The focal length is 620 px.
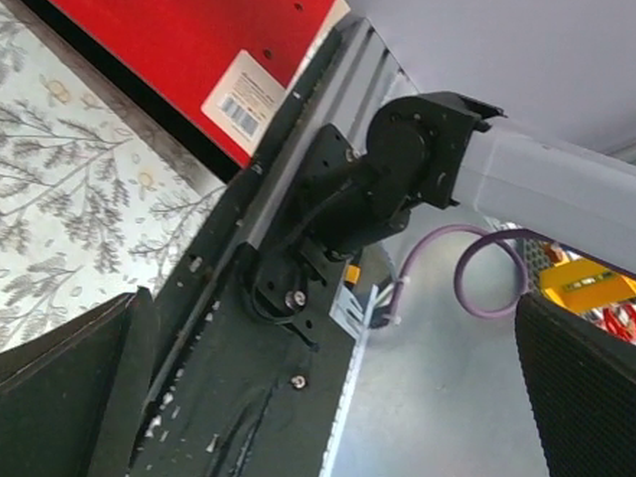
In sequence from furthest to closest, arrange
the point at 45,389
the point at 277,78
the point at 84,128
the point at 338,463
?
the point at 277,78, the point at 338,463, the point at 84,128, the point at 45,389

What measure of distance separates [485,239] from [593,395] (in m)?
0.580

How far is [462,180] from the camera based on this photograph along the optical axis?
382mm

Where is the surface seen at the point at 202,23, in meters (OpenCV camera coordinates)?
(-0.075, -0.141, 0.406)

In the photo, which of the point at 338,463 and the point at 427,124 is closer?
the point at 427,124

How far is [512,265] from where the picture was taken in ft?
2.520

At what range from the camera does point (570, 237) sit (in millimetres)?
364

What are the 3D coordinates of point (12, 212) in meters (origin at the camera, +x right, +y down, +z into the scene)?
(-0.147, -0.013, 0.302)

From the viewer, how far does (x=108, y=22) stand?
0.348m

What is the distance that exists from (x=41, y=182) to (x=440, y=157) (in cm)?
22.8

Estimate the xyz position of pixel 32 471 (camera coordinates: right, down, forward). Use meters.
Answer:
(-0.042, 0.034, 0.093)

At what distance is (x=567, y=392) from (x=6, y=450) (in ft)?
0.304

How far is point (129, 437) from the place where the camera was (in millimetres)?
134

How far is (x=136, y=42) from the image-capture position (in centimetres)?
35.7

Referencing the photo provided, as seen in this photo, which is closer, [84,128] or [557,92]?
[84,128]

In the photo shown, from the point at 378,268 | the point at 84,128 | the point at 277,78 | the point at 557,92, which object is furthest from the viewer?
the point at 557,92

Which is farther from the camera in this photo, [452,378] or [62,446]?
[452,378]

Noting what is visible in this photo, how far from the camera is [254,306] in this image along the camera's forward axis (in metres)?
0.397

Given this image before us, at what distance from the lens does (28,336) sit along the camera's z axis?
0.288 m

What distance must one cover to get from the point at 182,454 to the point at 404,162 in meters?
0.212

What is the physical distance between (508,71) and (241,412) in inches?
20.09

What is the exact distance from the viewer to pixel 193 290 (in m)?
0.374

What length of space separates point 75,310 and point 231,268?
112mm
